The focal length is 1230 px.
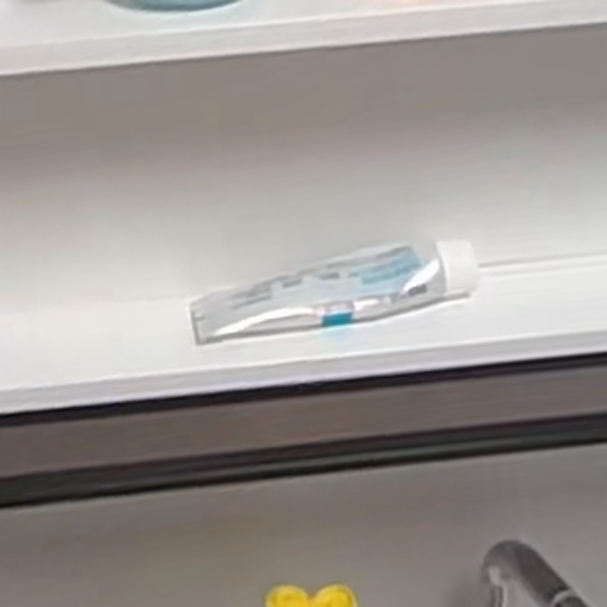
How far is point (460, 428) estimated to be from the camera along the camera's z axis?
973 millimetres

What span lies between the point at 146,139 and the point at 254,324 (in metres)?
0.205

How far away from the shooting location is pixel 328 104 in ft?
2.823

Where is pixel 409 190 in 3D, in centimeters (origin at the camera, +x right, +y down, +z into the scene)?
(7.3, -7.9, 86.3)

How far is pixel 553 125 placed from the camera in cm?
83.7

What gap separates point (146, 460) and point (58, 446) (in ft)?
0.224

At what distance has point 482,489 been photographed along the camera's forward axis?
98.7 centimetres

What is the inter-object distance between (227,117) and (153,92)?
0.055m

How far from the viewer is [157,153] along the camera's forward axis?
850 mm

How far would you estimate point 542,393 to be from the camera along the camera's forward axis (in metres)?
0.961

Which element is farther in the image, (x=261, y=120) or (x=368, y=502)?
(x=368, y=502)

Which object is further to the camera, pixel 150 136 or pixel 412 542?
pixel 412 542

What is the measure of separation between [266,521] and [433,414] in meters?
0.156

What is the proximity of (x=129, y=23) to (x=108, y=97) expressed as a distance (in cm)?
19.9

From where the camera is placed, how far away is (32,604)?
3.185 ft

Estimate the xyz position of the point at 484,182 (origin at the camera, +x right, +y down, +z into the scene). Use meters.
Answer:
(0.123, -0.084, 0.853)

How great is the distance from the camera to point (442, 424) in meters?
0.969

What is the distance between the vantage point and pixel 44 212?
0.827m

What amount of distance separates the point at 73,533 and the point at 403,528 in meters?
0.259

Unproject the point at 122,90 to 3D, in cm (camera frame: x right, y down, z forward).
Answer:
(-12.4, -14.6, 83.2)
